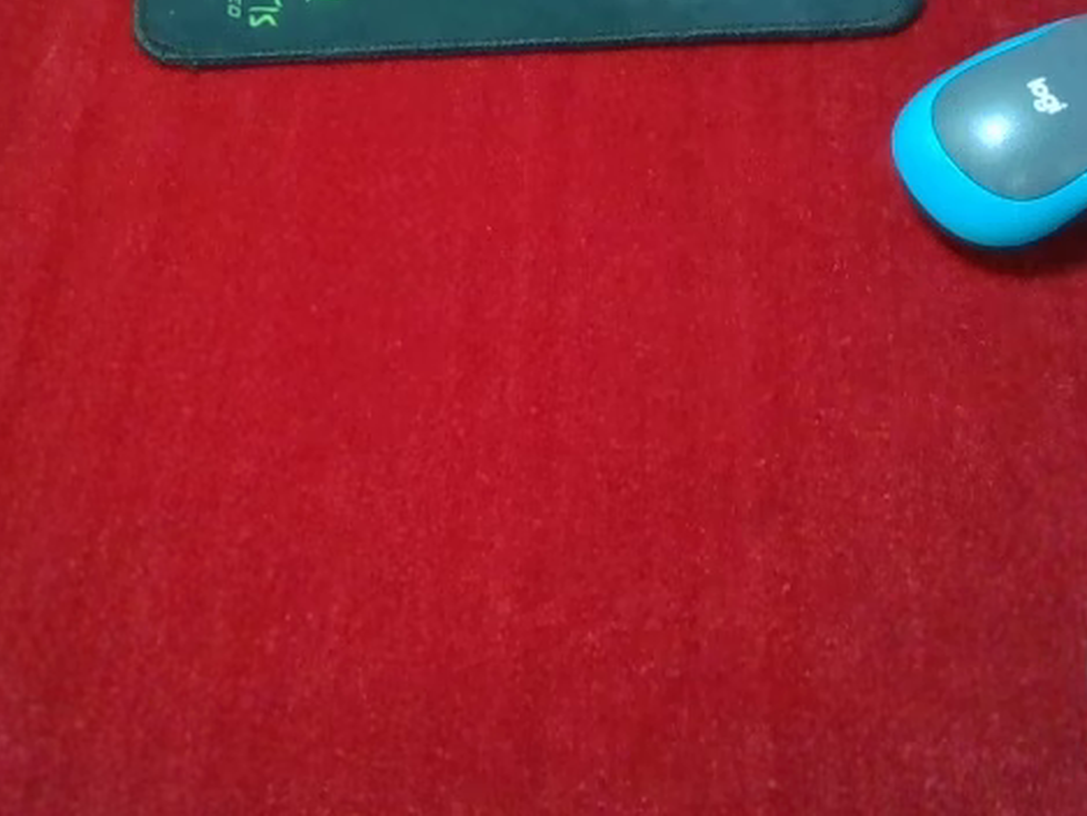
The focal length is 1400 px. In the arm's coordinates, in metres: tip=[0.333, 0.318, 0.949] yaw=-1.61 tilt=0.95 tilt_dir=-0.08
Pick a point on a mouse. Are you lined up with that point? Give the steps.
Mouse: at (1064, 114)
Spot straight below the gripper: below the image
Error right in the image ≈ 0.168 m
Error up in the image ≈ 0.189 m
Image right, in the arm's axes = (cos(yaw), sin(yaw)) = (cos(-1.61), sin(-1.61)) = (-0.039, -0.999)
Image up, in the arm's axes = (-sin(yaw), cos(yaw)) = (0.999, -0.039)
Move = error right * image right + error up * image up = 0.168 * (-0.039, -0.999) + 0.189 * (0.999, -0.039) = (0.182, -0.175) m
Target = tip + move = (0.333, 0.318) + (0.182, -0.175) = (0.515, 0.143) m
Length of the move = sqrt(0.182^2 + (-0.175)^2) = 0.252 m
Lined up (within 0.02 m)? 0.252 >= 0.02, so no
